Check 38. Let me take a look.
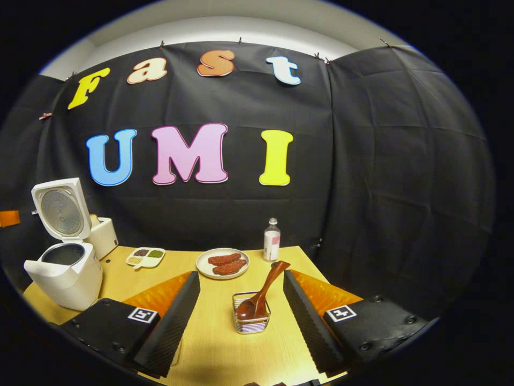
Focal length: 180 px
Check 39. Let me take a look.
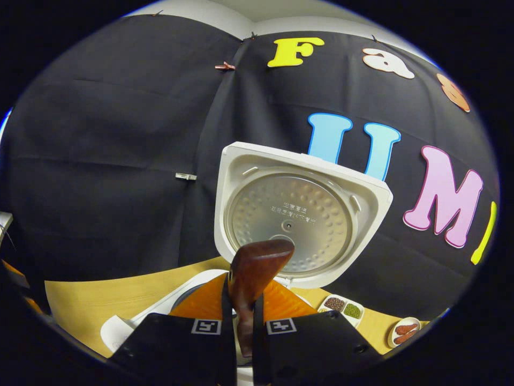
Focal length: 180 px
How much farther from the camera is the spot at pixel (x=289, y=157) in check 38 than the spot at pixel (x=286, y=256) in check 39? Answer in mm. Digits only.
761
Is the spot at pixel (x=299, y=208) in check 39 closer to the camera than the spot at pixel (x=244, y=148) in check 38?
Yes
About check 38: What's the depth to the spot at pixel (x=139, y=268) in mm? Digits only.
489
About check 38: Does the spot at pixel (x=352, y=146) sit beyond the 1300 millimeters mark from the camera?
No
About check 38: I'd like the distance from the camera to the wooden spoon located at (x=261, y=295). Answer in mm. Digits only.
301
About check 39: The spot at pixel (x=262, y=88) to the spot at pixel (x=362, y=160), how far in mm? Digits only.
555
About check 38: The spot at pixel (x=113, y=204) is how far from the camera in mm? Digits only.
645
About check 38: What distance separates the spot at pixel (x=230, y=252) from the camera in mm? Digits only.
677
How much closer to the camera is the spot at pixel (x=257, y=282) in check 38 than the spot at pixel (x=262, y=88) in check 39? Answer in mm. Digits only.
171
